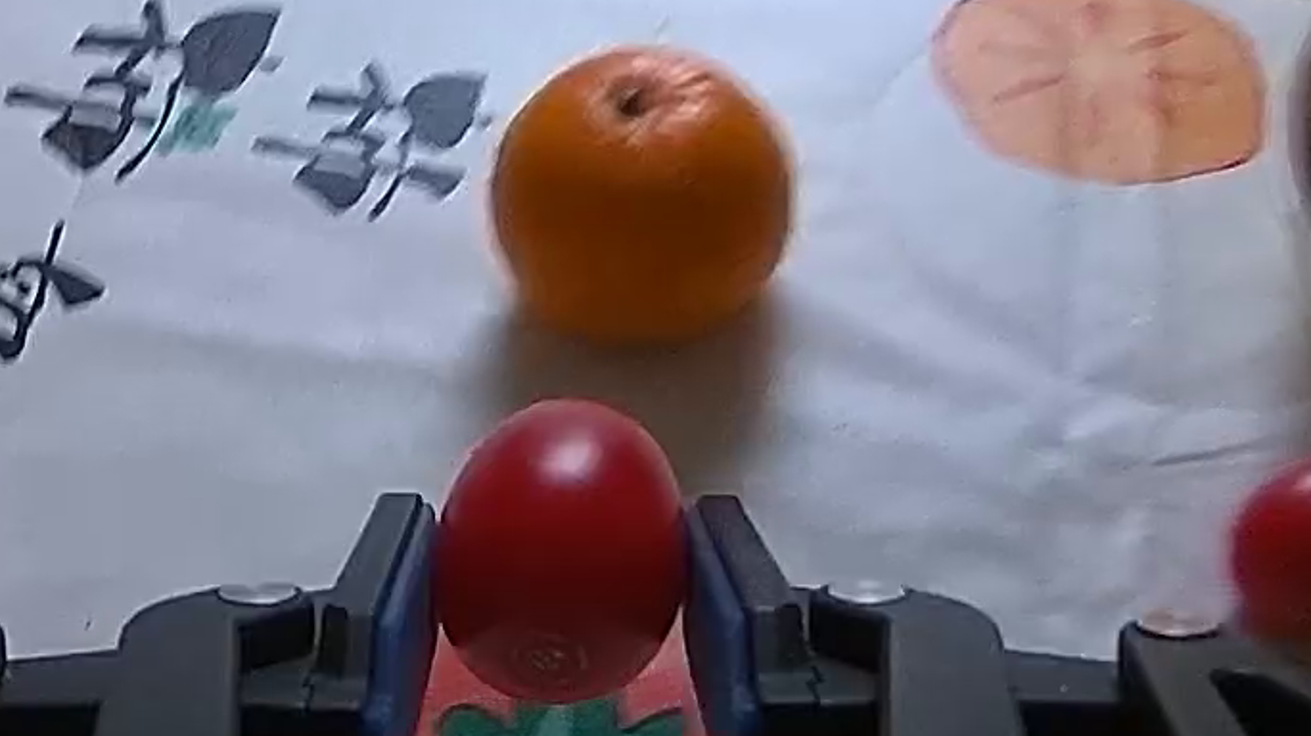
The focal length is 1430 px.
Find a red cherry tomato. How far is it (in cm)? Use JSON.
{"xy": [560, 549], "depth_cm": 13.1}
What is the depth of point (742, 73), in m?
0.337
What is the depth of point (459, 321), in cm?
28.6
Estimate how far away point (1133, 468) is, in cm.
24.1
